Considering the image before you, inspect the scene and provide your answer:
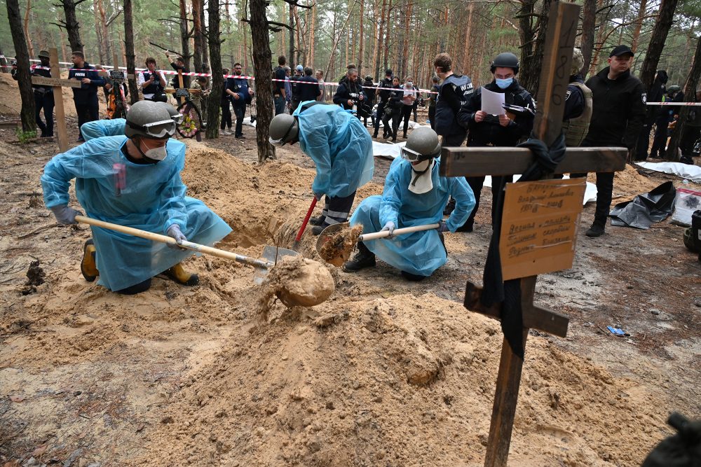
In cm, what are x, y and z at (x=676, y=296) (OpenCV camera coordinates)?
(280, 54, 395)

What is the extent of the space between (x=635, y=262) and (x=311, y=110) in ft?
12.0

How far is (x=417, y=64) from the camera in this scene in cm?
2912

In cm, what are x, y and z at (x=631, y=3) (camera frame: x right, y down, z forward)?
(1099, -903, 1800)

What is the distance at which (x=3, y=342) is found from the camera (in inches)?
120

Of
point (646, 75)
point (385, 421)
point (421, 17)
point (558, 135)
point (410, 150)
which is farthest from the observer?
point (421, 17)

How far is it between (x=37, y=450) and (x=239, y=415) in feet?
3.12

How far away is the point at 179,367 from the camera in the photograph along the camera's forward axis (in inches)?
113

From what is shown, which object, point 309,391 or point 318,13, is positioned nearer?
point 309,391

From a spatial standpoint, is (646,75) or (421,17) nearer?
(646,75)

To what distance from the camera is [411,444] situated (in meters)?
2.10

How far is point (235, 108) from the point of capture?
472 inches

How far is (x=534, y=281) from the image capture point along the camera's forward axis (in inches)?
67.8

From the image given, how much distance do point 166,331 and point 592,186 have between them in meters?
7.10

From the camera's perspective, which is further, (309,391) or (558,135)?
(309,391)

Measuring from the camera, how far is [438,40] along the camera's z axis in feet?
92.1

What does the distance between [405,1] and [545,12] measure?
23039 mm

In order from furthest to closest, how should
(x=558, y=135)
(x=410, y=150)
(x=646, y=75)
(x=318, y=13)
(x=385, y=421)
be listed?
1. (x=318, y=13)
2. (x=646, y=75)
3. (x=410, y=150)
4. (x=385, y=421)
5. (x=558, y=135)

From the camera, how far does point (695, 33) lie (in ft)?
84.4

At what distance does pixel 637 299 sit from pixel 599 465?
2.24 m

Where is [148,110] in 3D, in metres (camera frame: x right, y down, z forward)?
(-1.42, -0.86, 3.22)

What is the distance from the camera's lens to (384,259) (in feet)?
14.0

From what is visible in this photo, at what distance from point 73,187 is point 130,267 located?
3248 millimetres
